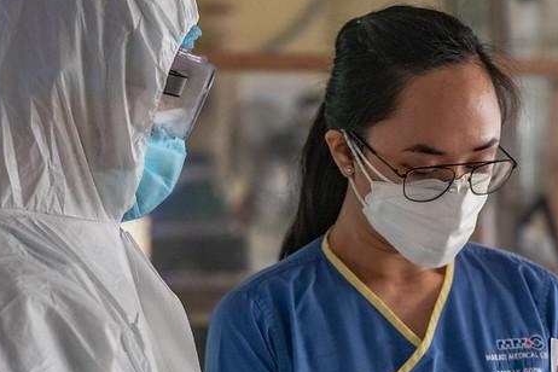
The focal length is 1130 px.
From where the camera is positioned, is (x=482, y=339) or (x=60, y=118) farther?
(x=482, y=339)

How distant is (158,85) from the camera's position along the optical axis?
3.45ft

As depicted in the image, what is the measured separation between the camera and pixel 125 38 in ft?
3.35

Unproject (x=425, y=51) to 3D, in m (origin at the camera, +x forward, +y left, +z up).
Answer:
(1.32, -0.17, 0.16)

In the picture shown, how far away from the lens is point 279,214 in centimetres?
386

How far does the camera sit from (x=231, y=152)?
387cm

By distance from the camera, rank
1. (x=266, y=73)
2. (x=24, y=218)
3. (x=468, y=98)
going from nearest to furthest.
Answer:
(x=24, y=218) < (x=468, y=98) < (x=266, y=73)

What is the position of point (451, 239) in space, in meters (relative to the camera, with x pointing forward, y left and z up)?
(1.34, -0.21, -0.06)

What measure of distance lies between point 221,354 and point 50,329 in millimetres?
394

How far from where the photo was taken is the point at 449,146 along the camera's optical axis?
1.29 meters

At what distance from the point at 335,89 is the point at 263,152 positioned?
2478 mm

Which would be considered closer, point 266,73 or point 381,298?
point 381,298

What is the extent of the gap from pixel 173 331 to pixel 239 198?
2.83 m

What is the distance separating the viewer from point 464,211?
4.39 feet

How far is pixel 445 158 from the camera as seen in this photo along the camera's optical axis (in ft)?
4.29

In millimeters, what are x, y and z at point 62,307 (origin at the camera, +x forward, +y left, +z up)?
(940, 181, -101)

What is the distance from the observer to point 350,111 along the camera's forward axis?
4.50ft

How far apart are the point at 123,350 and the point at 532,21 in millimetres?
2347

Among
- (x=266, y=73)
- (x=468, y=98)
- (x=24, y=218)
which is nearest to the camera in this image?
(x=24, y=218)

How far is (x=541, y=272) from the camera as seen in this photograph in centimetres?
140

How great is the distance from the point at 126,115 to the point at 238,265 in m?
1.66

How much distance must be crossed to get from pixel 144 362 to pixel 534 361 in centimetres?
54
